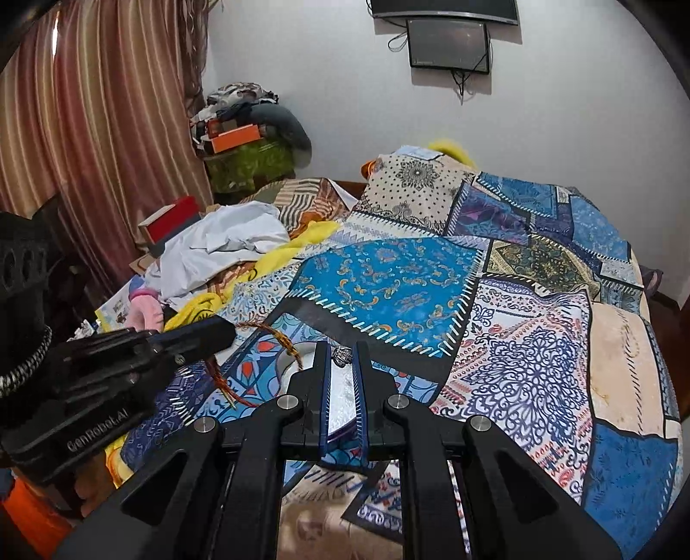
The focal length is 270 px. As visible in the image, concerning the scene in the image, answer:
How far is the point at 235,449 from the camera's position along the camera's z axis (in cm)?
6.2

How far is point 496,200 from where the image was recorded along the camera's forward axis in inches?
22.25

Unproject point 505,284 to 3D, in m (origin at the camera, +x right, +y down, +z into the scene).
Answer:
(0.221, -0.001, 0.298)

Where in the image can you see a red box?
(173,220)

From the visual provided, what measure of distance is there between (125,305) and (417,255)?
2.906 ft

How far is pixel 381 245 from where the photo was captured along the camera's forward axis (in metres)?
0.393

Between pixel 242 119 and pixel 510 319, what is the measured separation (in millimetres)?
1602

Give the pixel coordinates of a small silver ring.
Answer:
(343, 356)

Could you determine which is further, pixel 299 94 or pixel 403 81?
pixel 299 94

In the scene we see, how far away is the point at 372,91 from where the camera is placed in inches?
46.63

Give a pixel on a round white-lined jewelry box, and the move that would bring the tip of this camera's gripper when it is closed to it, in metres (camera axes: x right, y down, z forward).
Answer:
[341, 396], offset (0.003, 0.057, 0.080)

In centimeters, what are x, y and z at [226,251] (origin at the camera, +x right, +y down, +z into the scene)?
(-31.3, -9.6, 71.0)

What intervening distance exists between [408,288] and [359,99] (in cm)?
141.3

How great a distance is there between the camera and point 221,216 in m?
0.847

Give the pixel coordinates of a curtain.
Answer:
[95,121]

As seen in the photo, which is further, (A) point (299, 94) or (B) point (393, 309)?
(A) point (299, 94)

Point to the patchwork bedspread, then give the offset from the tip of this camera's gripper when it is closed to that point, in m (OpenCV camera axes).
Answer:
[388, 276], offset (0.068, -0.048, 0.217)

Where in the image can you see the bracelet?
(259,358)

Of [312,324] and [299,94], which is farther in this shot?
[299,94]

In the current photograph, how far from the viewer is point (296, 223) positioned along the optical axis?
37.57 inches

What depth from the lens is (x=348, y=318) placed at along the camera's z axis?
30.1cm

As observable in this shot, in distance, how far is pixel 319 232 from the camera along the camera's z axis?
600 millimetres
